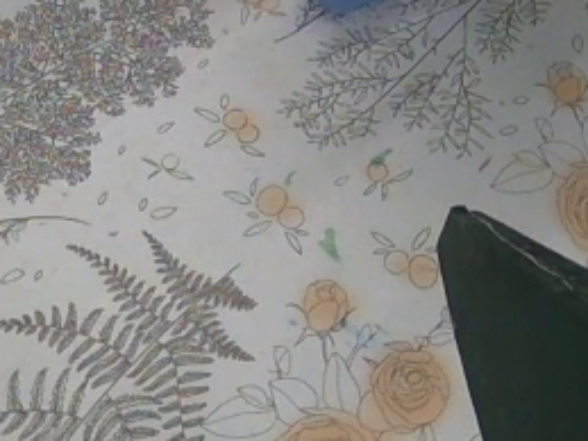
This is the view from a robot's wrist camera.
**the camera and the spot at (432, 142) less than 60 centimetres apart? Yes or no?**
yes

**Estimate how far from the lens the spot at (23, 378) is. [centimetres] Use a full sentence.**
The z-distance from the camera to the spot at (23, 378) is 30.4 centimetres.

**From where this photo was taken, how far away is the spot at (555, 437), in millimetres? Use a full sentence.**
The range from the camera to the spot at (555, 437) is 112 millimetres.

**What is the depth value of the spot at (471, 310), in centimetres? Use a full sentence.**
The distance between the lens and the spot at (471, 310) is 14.1 centimetres.

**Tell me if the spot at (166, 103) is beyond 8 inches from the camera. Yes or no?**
yes

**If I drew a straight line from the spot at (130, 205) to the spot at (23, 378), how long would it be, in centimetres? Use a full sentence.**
The straight-line distance between the spot at (130, 205) and the spot at (23, 378) is 7.3 centimetres.

